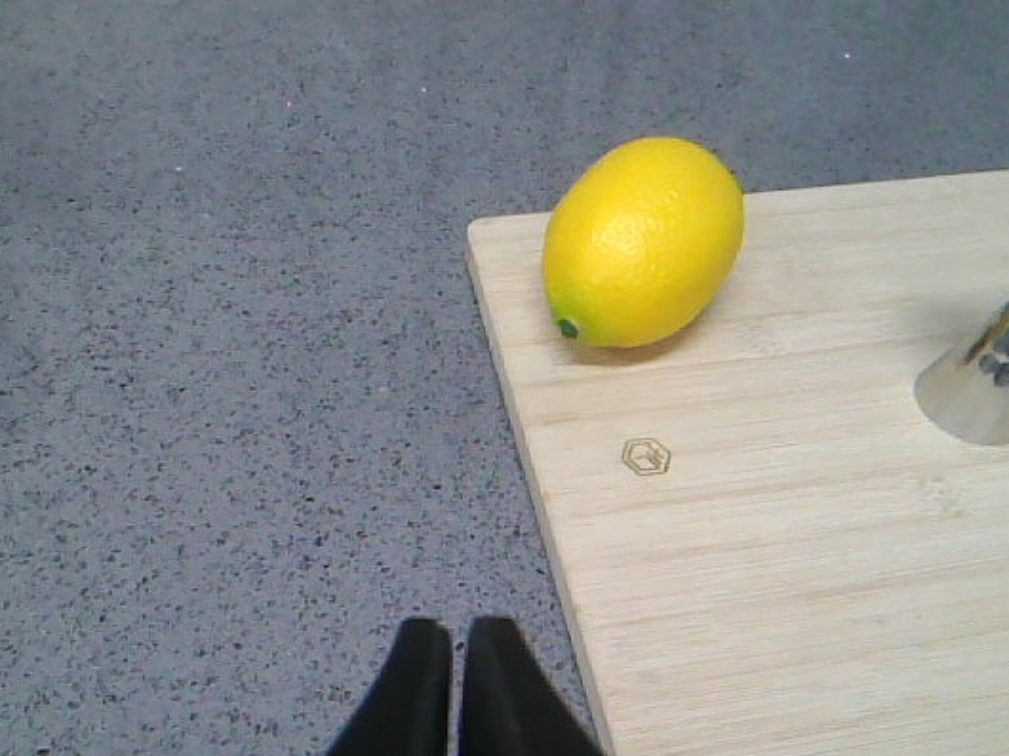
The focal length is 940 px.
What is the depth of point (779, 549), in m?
0.308
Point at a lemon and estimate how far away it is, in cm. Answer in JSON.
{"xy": [642, 238], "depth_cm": 32.0}
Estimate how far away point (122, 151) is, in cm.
46.5
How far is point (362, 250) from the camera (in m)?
0.424
